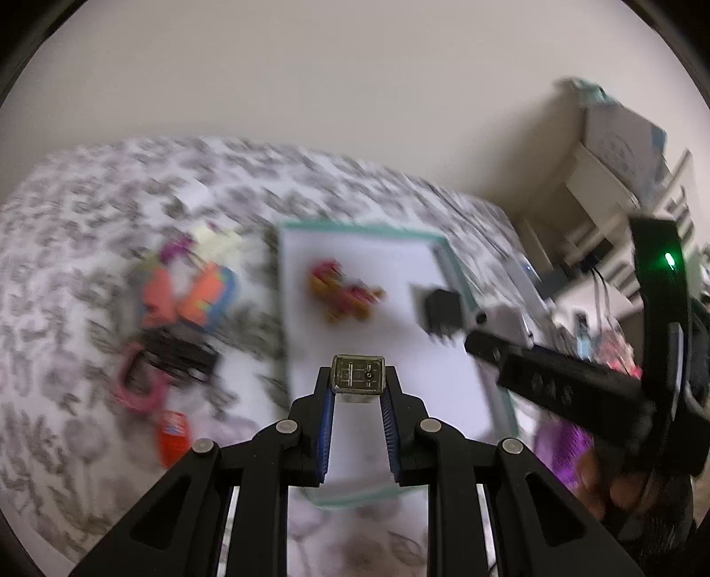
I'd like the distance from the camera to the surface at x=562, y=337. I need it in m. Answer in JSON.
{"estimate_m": 0.384}
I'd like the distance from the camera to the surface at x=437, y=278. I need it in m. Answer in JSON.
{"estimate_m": 0.361}
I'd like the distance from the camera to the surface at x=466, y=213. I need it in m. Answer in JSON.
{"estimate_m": 0.495}
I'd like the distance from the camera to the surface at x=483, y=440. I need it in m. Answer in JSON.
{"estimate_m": 0.254}
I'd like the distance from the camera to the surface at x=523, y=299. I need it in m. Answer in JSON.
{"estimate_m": 0.411}
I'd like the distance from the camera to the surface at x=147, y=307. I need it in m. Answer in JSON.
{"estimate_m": 0.210}
